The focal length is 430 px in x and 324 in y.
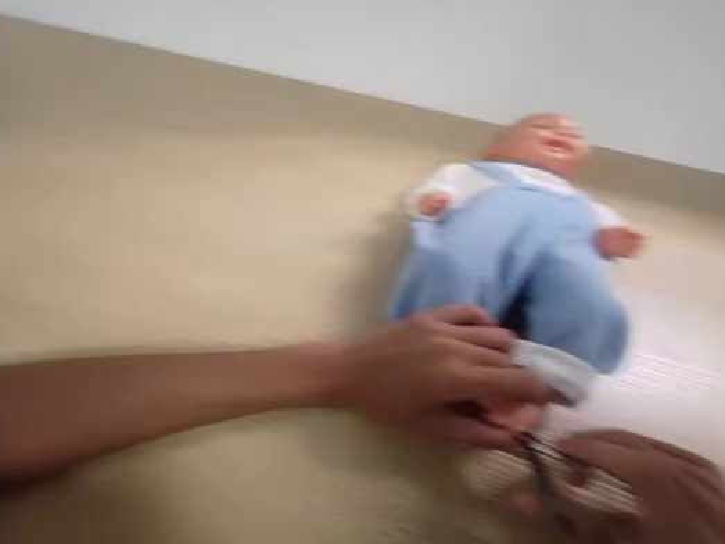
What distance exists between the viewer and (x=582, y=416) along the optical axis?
27.55 inches

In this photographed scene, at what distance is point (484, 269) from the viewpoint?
1.044 feet

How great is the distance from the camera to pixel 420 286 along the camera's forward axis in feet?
1.055

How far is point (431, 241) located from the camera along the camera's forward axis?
1.100ft

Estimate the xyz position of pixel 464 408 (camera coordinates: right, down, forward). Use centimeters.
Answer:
(6.1, 10.6, 28.2)

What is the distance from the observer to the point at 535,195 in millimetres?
385

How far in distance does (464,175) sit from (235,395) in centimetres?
33.8

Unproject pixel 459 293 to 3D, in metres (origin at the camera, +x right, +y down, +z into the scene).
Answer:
(0.068, 0.018, 0.314)

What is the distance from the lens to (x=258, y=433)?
0.875 ft

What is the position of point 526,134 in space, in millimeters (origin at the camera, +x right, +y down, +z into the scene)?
(182, -201, 457)

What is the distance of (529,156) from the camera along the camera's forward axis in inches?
17.84

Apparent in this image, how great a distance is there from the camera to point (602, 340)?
30.1 centimetres

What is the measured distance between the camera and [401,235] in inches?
16.58
